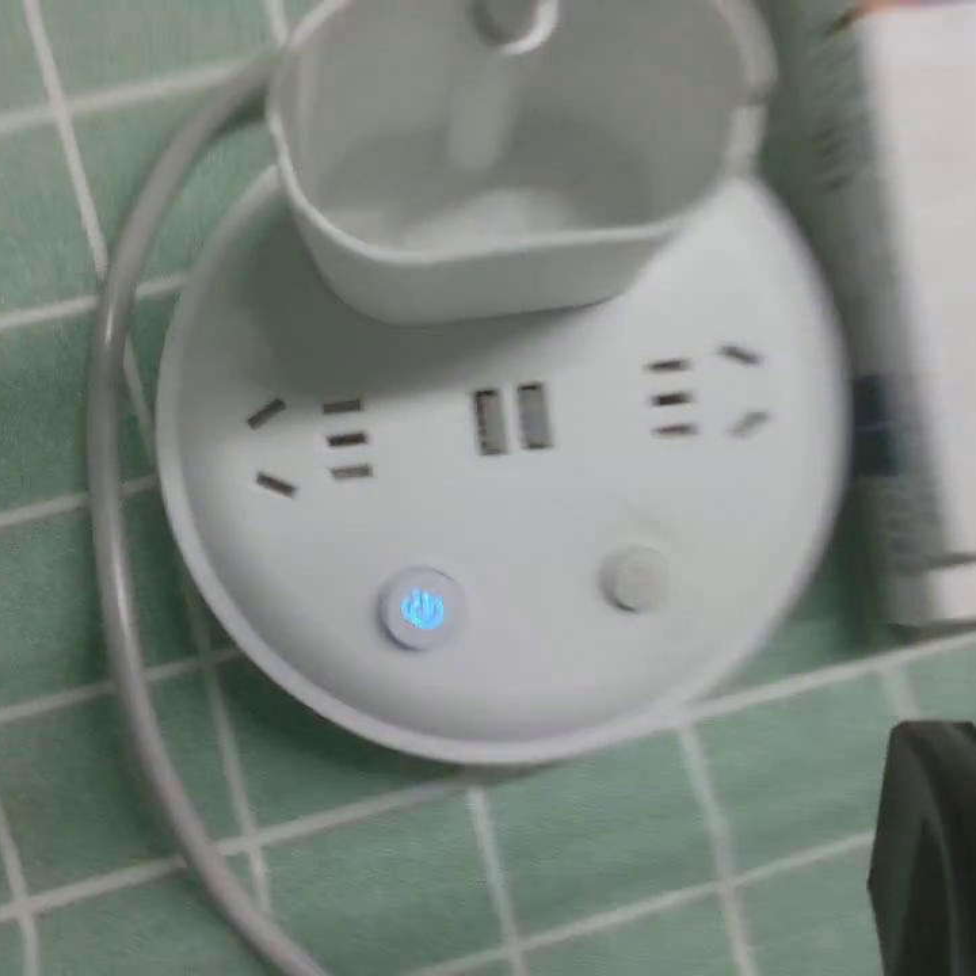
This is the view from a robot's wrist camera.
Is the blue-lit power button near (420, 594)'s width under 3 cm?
yep
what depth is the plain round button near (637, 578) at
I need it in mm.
roughly 246 mm
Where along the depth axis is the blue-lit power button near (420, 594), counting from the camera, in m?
roughly 0.24 m
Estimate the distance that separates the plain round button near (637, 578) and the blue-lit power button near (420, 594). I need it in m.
roughly 0.04 m
